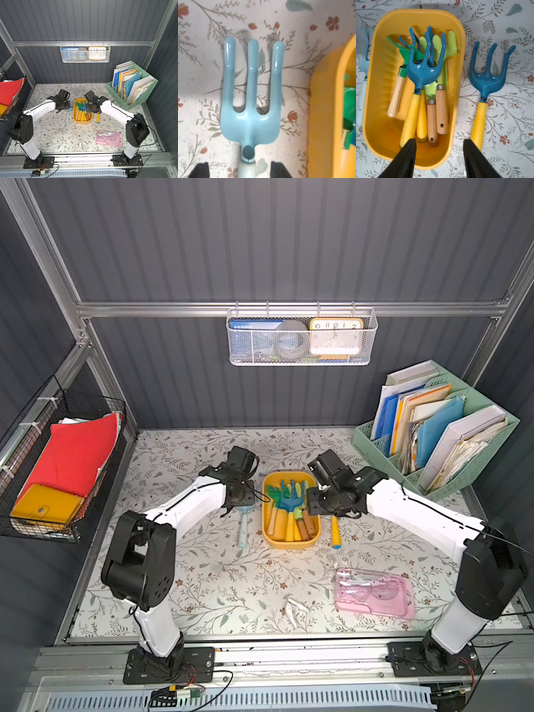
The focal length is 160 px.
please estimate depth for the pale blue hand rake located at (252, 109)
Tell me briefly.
Somewhere near 16.9cm.
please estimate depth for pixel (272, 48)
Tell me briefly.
Somewhere near 18.1cm.
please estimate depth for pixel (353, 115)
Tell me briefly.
Somewhere near 18.4cm.
